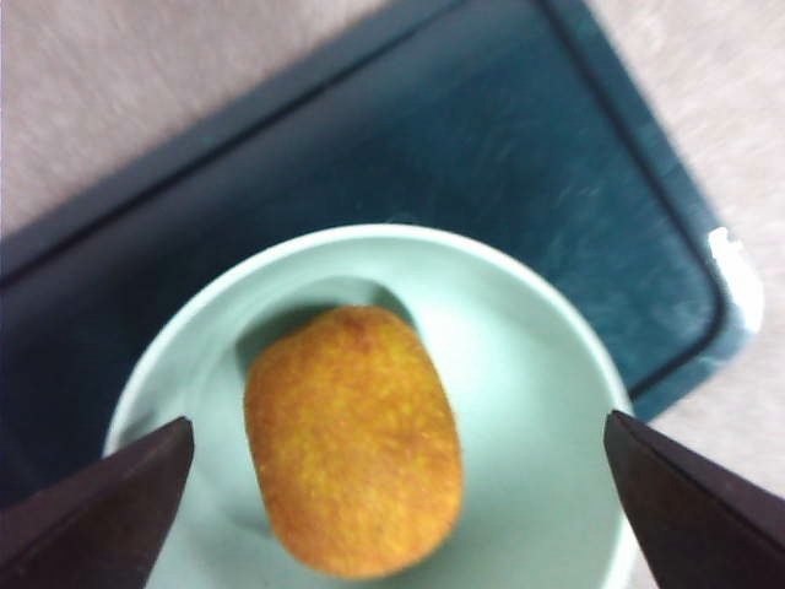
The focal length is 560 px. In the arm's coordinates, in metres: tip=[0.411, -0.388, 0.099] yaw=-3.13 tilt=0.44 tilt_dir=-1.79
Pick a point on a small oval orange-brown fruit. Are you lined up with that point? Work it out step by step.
Small oval orange-brown fruit: pixel (353, 442)
Spot straight below the gripper: (399, 419)
Gap right in the picture ≈ -0.012 m
Gap up in the picture ≈ -0.005 m
Picture right, in the arm's axes = (cos(yaw), sin(yaw)) = (cos(-3.13), sin(-3.13)) = (-1.000, -0.012)
Picture up, in the arm's axes = (-sin(yaw), cos(yaw)) = (0.012, -1.000)
Move = gap right × picture right + gap up × picture up = -0.012 × (-1.000, -0.012) + (-0.005) × (0.012, -1.000) = (0.012, 0.005) m
New position = tip + move = (0.411, -0.388) + (0.012, 0.005) = (0.423, -0.383) m
Distance to move = √(0.012² + 0.005²) = 0.013 m
Lined up (within 0.02 m)? 0.013 < 0.02, so yes
